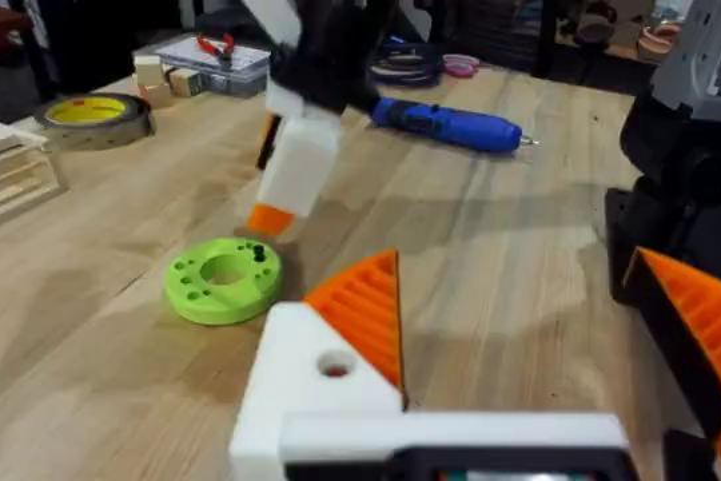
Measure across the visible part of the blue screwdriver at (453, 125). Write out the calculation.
Physical size: about 4.2 cm
Endpoints: (451, 143), (456, 110)
Size in the image = sqrt((456 - 451)^2 + (143 - 110)^2) = 33 px
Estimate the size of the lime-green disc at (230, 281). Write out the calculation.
Physical size: about 8.4 cm
Endpoints: (166, 281), (281, 281)
Size in the image = 281 - 166 = 115 px
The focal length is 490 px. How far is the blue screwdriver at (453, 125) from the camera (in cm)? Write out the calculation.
Distance from the camera = focal length * physical size / size in the image = 490 * 4.2 / 33 = 62.4 cm
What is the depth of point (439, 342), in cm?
36.9
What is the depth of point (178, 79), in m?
0.674
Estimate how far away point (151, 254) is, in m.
0.419
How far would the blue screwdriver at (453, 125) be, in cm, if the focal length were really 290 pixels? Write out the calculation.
Distance from the camera = focal length * physical size / size in the image = 290 * 4.2 / 33 = 36.9 cm
